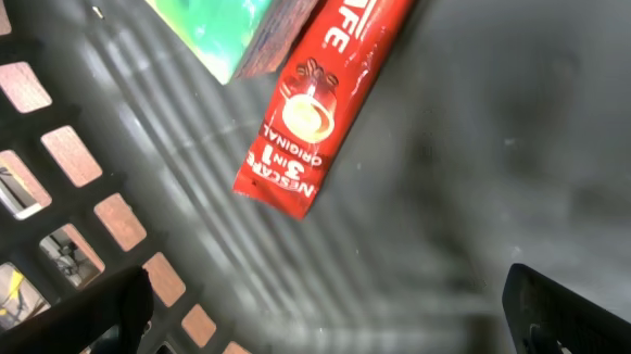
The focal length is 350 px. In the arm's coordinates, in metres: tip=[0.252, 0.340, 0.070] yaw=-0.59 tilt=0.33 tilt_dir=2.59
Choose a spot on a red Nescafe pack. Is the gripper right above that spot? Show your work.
Red Nescafe pack: at (336, 60)
Where the gripper would land: (369, 189)
Error right in the image ≈ -0.011 m
Error up in the image ≈ 0.052 m
Image right, in the arm's axes = (cos(yaw), sin(yaw)) = (cos(-0.59), sin(-0.59)) = (0.831, -0.556)
Image up, in the arm's axes = (-sin(yaw), cos(yaw)) = (0.556, 0.831)
Move = error right × image right + error up × image up = -0.011 × (0.831, -0.556) + 0.052 × (0.556, 0.831) = (0.020, 0.049) m
New position = tip + move = (0.252, 0.340) + (0.020, 0.049) = (0.272, 0.389) m
Distance to move = √(0.020² + 0.049²) = 0.053 m
Lined up (within 0.02 m)? 0.053 ≥ 0.02, so no
